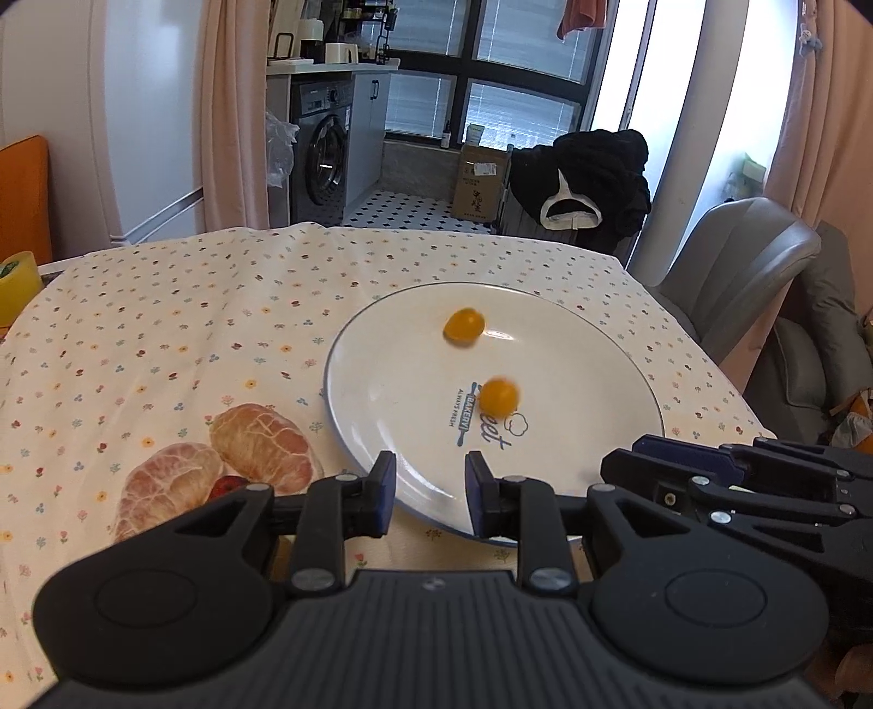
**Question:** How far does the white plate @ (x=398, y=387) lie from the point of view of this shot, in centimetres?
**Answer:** 25.8 centimetres.

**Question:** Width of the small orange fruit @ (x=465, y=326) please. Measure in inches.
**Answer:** 1.2 inches.

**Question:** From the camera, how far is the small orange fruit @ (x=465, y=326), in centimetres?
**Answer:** 28.9 centimetres.

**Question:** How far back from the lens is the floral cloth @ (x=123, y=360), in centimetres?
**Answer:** 24.4 centimetres.

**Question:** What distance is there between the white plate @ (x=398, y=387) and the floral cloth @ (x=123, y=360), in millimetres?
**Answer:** 215 millimetres.

